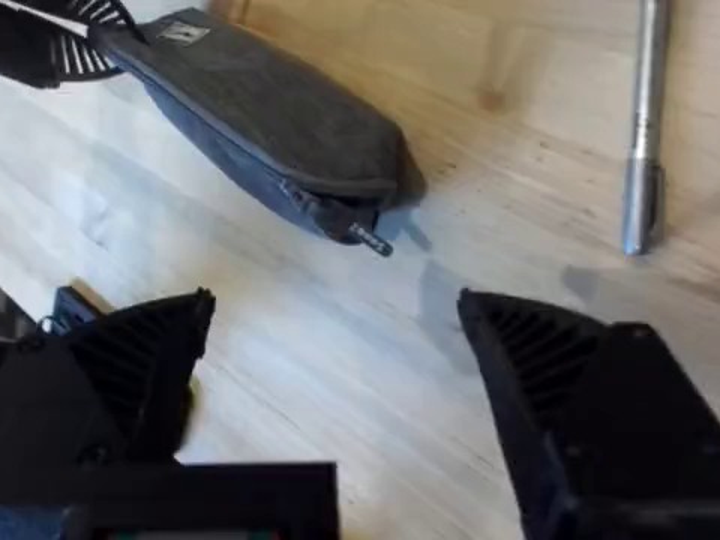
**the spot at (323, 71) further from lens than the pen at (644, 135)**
Yes

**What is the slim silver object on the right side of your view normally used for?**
It looks like a pen or marker, which is normally used for writing or drawing.

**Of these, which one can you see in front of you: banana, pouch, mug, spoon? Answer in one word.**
Pouch

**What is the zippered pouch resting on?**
The zippered pouch is resting on a light wooden surface.

